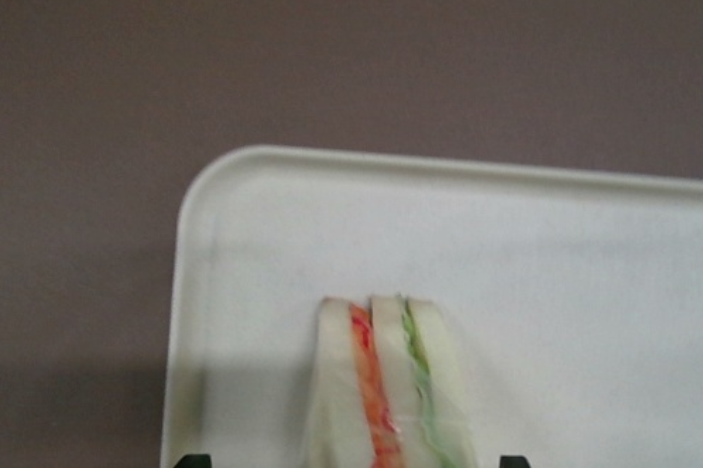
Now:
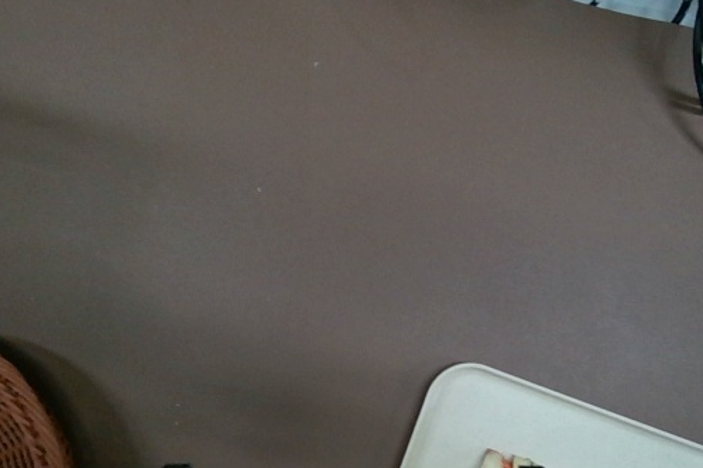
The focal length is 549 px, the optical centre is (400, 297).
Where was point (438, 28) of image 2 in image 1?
out of view
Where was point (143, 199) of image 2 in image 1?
out of view
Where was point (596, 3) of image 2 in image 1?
out of view
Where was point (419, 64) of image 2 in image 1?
out of view
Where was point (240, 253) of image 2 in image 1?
out of view
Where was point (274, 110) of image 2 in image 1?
out of view
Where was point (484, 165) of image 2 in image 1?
out of view
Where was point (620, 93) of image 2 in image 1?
out of view
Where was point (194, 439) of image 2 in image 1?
out of view
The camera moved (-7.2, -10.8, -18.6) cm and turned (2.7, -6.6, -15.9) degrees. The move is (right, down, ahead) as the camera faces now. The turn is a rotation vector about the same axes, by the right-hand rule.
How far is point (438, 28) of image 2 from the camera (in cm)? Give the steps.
Same point in image 1: out of view, so can't triangulate
Depth ≈ 44.3 cm
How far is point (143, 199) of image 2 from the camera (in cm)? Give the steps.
Same point in image 1: out of view, so can't triangulate
Depth ≈ 44.7 cm
